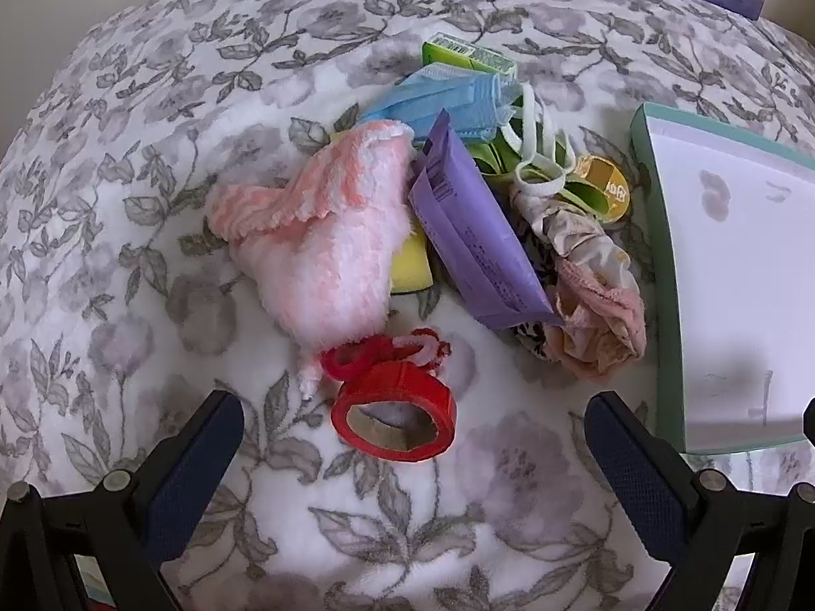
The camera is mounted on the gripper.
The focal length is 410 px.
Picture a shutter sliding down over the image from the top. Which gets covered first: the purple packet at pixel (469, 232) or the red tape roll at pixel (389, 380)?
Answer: the purple packet
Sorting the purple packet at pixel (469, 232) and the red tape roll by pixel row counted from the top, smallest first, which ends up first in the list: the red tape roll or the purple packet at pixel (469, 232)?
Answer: the purple packet
